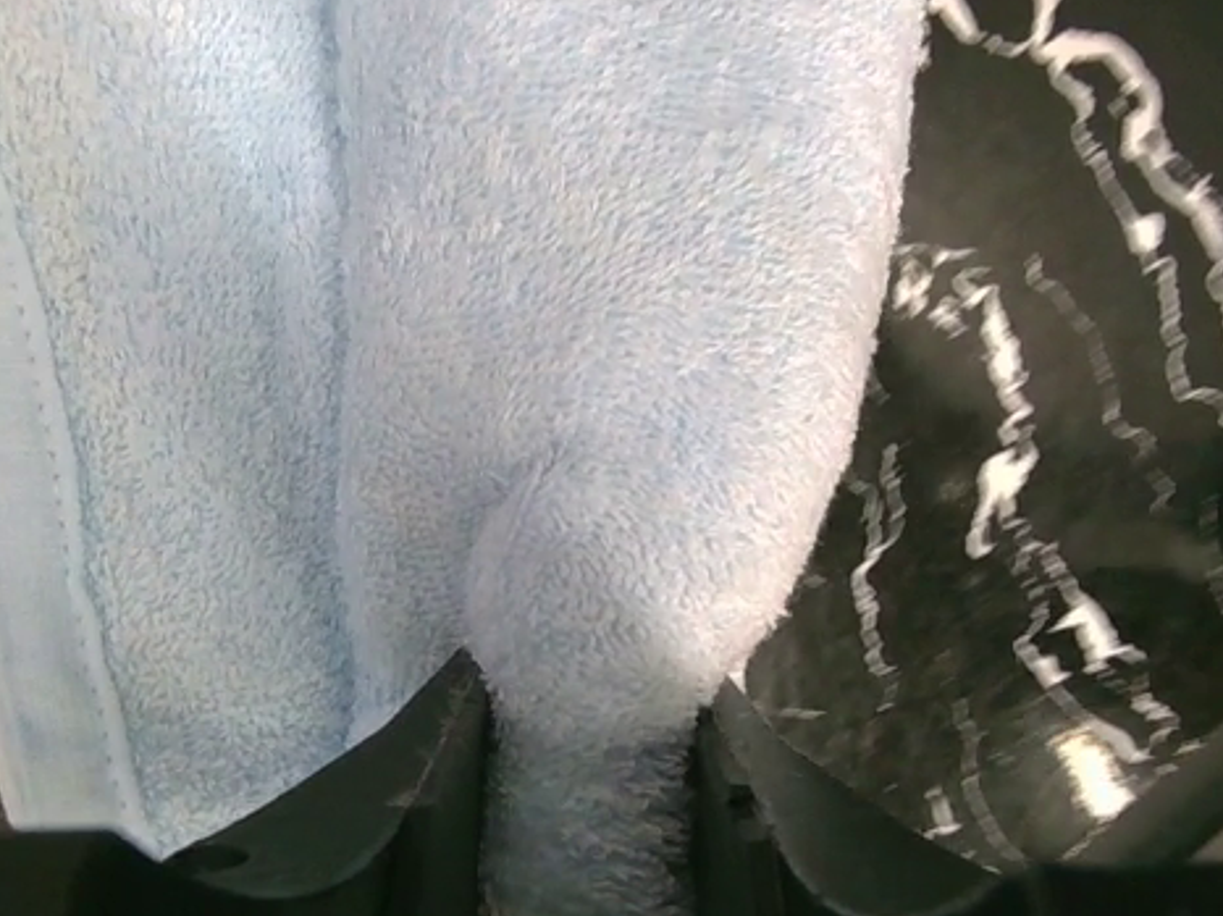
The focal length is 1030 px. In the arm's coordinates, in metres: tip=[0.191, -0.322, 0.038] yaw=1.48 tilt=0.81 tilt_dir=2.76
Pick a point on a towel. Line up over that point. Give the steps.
Towel: pixel (397, 282)
Going straight down, the gripper lands at: (594, 688)
Offset right in the picture ≈ -0.028 m
Offset up in the picture ≈ 0.056 m
Picture right, in the arm's axes = (cos(yaw), sin(yaw)) = (cos(1.48), sin(1.48)) = (0.091, 0.996)
Picture up, in the arm's axes = (-sin(yaw), cos(yaw)) = (-0.996, 0.091)
Move = offset right × picture right + offset up × picture up = -0.028 × (0.091, 0.996) + 0.056 × (-0.996, 0.091) = (-0.058, -0.023) m
New position = tip + move = (0.191, -0.322) + (-0.058, -0.023) = (0.133, -0.345) m
Distance to move = √((-0.058)² + (-0.023)²) = 0.062 m
Lined up before moving (within 0.02 m)? 0.062 ≥ 0.02, so no
